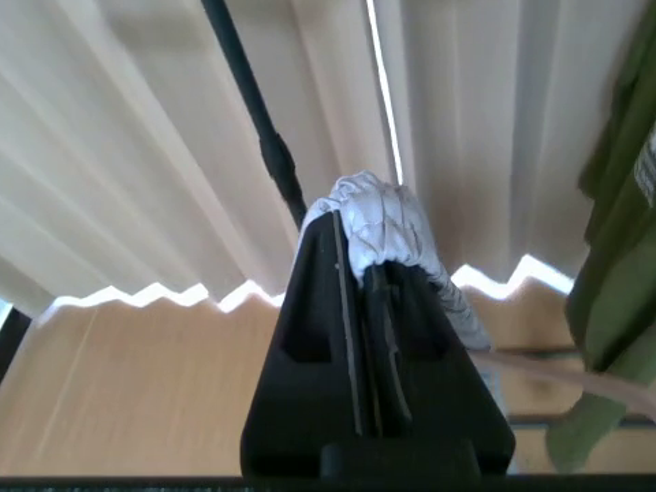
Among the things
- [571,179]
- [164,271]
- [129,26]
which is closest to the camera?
[129,26]

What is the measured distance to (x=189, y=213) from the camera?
103.3 centimetres

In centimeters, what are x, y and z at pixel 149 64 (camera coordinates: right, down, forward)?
(-28.2, -28.6, 68.8)

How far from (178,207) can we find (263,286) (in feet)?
1.323

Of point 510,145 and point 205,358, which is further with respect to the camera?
point 205,358

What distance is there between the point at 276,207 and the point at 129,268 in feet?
1.868

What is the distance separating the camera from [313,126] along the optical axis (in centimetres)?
79.9

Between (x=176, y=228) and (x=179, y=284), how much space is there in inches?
12.43

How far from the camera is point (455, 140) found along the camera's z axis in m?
0.822

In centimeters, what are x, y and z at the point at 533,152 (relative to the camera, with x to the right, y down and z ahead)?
(38.1, -17.5, 83.3)

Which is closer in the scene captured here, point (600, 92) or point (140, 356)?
point (600, 92)

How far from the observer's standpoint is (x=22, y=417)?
4.564 feet

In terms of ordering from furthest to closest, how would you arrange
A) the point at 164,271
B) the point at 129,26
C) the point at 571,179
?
the point at 164,271, the point at 571,179, the point at 129,26

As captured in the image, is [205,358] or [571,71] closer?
[571,71]

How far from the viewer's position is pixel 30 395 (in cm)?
142.3

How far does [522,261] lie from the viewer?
1.167 metres

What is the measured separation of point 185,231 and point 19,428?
923 millimetres

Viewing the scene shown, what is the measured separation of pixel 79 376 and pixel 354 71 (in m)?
1.314

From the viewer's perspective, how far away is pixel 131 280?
4.495ft

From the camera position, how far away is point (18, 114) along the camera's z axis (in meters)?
0.796

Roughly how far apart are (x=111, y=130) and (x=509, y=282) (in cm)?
103.2

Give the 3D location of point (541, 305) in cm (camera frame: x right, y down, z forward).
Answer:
(55.3, 15.4, 116.2)

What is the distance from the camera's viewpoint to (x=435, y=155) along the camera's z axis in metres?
0.854
